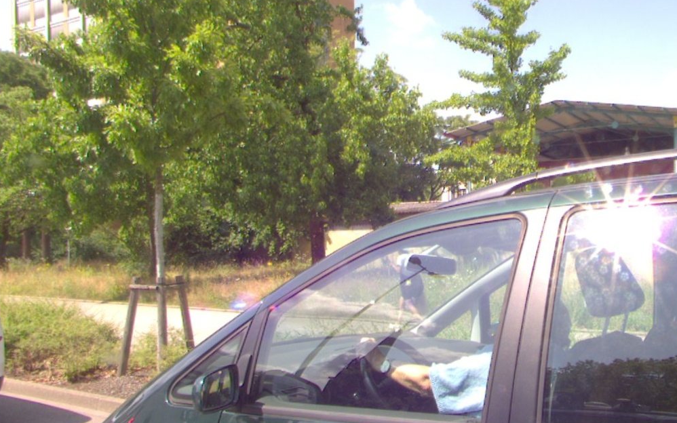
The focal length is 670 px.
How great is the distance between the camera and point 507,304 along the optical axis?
194 cm

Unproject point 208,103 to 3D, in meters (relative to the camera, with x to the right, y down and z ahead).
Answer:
(-1.49, -1.22, 8.36)

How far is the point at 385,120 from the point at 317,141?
3.27 meters

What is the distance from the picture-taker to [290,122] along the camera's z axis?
9300 mm

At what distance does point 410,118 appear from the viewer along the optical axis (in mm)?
17775

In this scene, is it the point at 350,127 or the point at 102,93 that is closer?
the point at 102,93

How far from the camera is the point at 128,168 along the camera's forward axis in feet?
27.3

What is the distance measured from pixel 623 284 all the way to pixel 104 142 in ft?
25.1

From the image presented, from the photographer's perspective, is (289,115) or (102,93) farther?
(289,115)

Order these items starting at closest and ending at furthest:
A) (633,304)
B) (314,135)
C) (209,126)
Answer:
(633,304), (209,126), (314,135)

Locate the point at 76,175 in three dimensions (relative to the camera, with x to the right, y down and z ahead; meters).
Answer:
(-7.11, -0.90, 20.02)

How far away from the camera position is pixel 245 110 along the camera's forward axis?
869cm

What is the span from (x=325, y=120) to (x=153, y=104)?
39.2ft

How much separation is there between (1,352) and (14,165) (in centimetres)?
1402

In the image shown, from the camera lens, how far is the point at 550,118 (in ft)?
52.5

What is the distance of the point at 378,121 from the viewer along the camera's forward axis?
59.9 feet

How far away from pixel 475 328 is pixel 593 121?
157ft

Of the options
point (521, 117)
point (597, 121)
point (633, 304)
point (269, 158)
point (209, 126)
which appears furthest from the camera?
point (597, 121)

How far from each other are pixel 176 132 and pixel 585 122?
43703 millimetres

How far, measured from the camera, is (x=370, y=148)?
19.0 meters

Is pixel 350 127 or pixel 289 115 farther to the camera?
pixel 350 127

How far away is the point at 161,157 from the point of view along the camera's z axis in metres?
7.96

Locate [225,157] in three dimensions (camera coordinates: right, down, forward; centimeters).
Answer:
(-315, -147, 2025)
